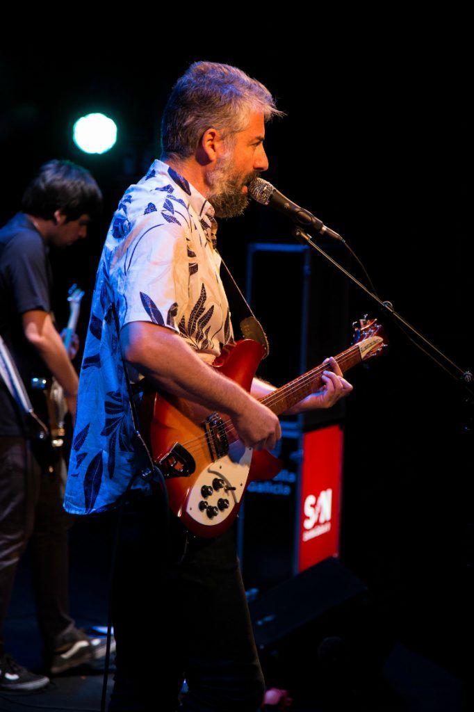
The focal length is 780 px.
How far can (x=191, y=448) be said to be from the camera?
183 centimetres

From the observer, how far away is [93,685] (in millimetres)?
3320

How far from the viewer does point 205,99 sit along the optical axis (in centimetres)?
204

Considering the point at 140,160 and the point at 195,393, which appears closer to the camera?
the point at 195,393

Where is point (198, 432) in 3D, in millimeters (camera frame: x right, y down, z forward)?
(-92, 183, 1855)

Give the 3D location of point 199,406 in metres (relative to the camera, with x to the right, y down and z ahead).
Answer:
(-0.09, 0.12, 1.86)

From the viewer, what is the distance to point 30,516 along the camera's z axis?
10.6ft

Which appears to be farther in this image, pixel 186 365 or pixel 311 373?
pixel 311 373

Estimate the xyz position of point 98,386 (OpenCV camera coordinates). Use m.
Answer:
(-0.34, 0.07, 1.91)

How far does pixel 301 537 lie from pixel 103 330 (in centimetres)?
268

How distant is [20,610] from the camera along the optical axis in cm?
425

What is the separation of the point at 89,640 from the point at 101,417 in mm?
2044

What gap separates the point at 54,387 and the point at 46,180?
0.93 metres

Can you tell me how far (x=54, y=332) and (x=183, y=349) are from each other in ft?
5.48

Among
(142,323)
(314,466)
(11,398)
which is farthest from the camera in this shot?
(314,466)

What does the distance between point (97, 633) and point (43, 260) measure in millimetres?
1920

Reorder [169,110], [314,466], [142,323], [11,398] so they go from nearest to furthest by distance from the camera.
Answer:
[142,323] < [169,110] < [11,398] < [314,466]

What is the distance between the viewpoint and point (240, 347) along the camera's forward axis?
1.98 m

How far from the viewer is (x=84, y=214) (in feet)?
11.7

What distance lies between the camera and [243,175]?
2.10 meters

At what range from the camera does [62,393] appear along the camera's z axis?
11.3 feet

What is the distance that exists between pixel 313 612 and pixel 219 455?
169 centimetres
